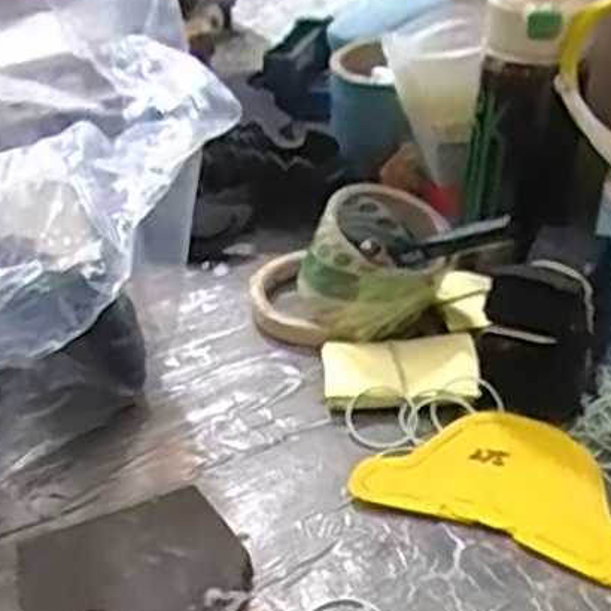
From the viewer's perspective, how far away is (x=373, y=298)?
0.584m

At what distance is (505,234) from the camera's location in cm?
56.4

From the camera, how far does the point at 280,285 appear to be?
0.675 metres

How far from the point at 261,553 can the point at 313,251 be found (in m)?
0.208

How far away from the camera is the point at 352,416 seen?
1.835 feet

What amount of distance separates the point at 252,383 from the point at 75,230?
236 mm

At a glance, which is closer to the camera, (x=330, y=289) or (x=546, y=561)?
(x=546, y=561)

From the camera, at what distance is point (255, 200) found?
714mm

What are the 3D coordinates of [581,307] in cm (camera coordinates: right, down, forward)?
(14.9, 0.2, 52.1)

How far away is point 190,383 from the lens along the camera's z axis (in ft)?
1.956

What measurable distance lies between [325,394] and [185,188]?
153 mm

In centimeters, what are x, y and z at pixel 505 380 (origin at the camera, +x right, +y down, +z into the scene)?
(11.6, 4.4, 55.1)

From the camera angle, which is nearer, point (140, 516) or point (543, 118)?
point (140, 516)

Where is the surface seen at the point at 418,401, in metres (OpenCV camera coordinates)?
(0.067, 0.057, 0.560)

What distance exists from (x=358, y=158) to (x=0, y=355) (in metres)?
0.413

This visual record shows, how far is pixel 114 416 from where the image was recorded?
1.842ft

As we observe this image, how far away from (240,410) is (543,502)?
0.185m

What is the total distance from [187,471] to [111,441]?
5.4 centimetres

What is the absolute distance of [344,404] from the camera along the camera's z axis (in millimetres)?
562

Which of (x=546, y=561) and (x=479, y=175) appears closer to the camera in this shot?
(x=546, y=561)

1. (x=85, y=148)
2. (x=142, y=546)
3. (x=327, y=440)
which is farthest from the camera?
(x=327, y=440)

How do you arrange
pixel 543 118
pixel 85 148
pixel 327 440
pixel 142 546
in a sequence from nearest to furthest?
pixel 85 148 < pixel 142 546 < pixel 327 440 < pixel 543 118

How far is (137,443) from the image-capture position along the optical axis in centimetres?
54.8
